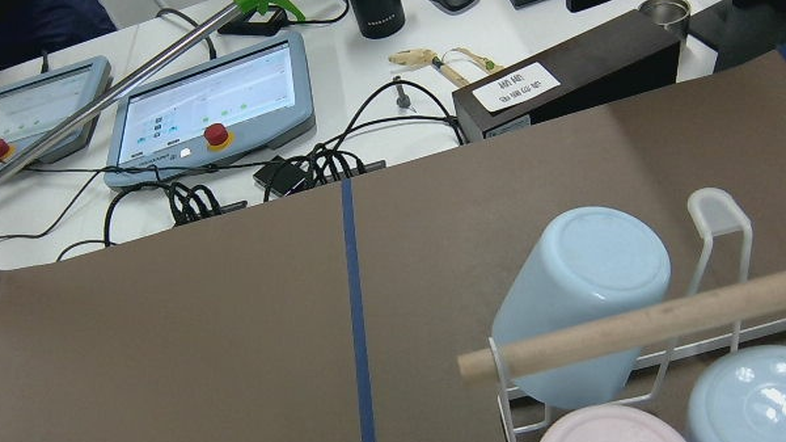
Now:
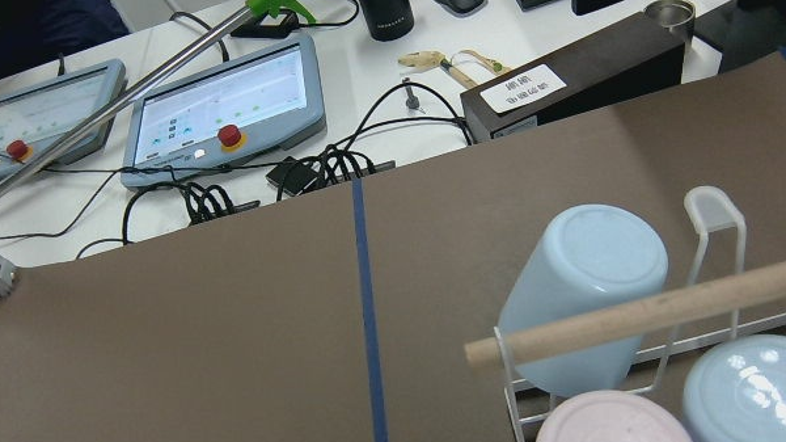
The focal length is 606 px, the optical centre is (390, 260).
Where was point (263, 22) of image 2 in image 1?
[252, 19]
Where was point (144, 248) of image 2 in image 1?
[127, 250]
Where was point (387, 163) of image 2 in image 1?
[377, 163]
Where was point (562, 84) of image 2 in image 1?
[556, 83]
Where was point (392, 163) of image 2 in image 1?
[382, 163]
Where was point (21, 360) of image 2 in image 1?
out of view
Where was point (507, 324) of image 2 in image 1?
[503, 334]
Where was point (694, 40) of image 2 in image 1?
[689, 38]
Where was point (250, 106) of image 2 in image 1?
[238, 105]
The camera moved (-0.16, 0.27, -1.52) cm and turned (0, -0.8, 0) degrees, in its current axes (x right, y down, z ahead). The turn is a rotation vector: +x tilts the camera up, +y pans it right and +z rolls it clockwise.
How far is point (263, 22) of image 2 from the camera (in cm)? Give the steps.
Same point in image 1: (252, 19)
Lens distortion: small
Corrected for the turn = (252, 19) rotated by (0, 0.8, 0) degrees = (261, 20)
Disparity in x = 261 − 263 = -2 px, too small to triangulate
Depth ≈ 100.8 cm
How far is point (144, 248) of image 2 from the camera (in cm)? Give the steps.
Same point in image 1: (127, 250)
Lens distortion: small
Corrected for the turn = (127, 250) rotated by (0, 0.8, 0) degrees = (137, 250)
Disparity in x = 137 − 144 = -7 px, too small to triangulate
Depth ≈ 61.2 cm
